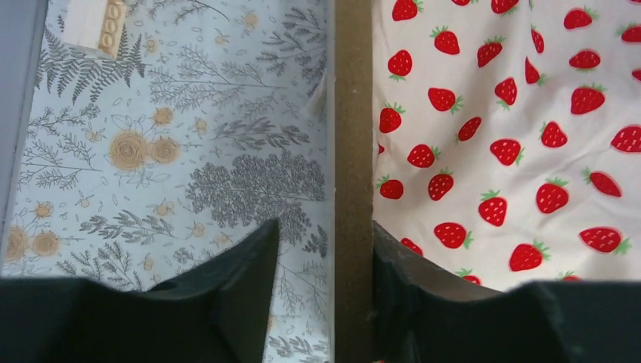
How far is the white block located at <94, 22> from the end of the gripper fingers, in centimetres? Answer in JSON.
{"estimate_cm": 35.3}
